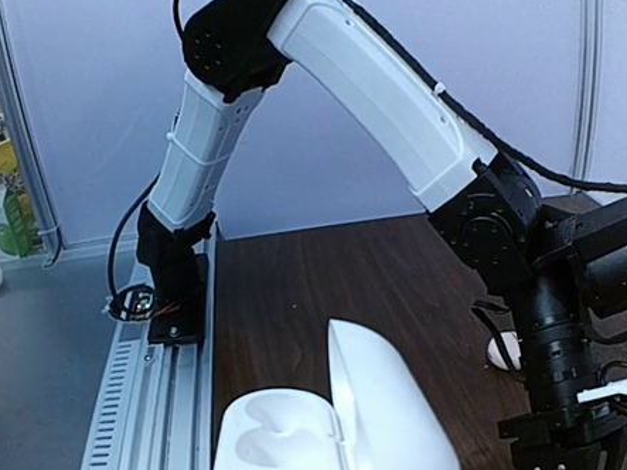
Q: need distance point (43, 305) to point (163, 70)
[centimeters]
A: 40.0
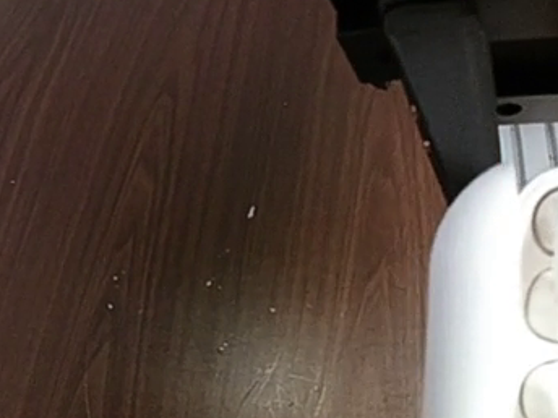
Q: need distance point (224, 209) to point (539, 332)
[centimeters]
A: 32.9
